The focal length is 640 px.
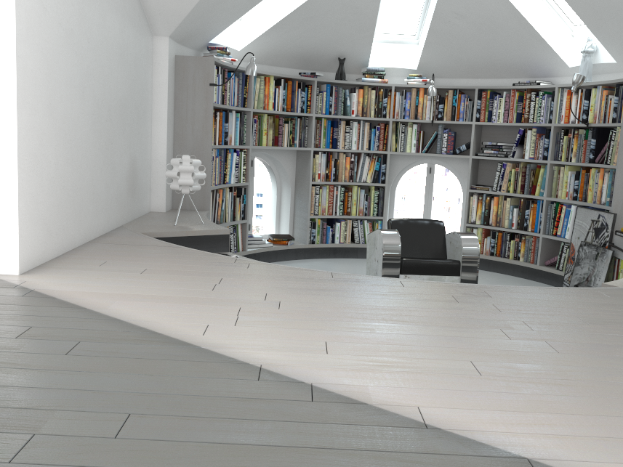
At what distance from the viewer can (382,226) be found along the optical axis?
25.2 feet

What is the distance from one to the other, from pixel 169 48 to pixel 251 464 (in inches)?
182

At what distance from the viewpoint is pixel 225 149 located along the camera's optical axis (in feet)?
20.6

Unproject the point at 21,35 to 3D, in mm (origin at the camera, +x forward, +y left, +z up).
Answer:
(2878, 1308, 895)

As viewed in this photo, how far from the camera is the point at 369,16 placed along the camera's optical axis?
22.3 ft

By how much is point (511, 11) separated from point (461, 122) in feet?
4.39

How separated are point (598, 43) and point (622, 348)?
16.2 ft

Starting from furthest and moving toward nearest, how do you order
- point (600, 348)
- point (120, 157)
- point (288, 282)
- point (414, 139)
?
point (414, 139), point (120, 157), point (288, 282), point (600, 348)

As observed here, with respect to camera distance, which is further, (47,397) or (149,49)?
(149,49)

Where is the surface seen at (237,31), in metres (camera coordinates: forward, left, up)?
(6.58, 0.76, 2.07)

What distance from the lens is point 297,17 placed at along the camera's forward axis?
256 inches

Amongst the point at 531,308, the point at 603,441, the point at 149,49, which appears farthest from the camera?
the point at 149,49

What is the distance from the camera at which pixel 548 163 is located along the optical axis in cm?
672

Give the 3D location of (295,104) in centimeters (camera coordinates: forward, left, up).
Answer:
(713, 18, 143)

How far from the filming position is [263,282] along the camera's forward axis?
3.10 metres

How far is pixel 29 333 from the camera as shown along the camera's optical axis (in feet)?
7.09

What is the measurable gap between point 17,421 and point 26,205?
1.74 metres

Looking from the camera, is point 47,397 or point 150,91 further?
point 150,91

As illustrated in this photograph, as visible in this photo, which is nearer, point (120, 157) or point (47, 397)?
point (47, 397)

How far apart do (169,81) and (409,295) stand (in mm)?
3361

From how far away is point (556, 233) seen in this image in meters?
6.70

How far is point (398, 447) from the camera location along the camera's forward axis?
150cm

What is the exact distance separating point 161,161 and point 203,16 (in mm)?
1264
